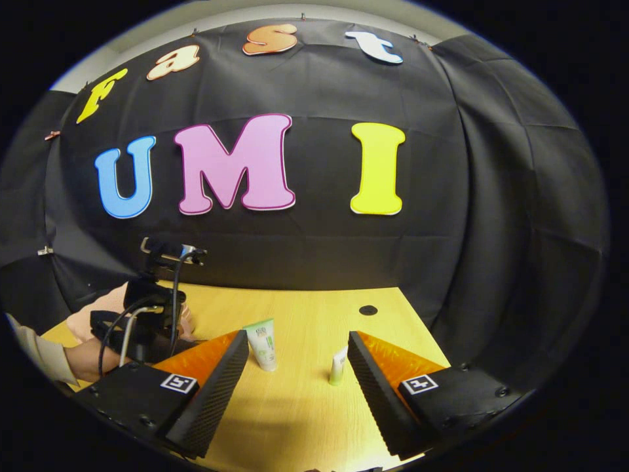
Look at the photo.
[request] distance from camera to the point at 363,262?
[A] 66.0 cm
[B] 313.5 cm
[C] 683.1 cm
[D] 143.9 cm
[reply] A
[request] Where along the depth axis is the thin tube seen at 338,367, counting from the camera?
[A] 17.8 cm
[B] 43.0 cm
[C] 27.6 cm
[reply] C
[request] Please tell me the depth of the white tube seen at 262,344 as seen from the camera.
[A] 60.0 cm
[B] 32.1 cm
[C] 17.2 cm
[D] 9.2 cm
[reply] B
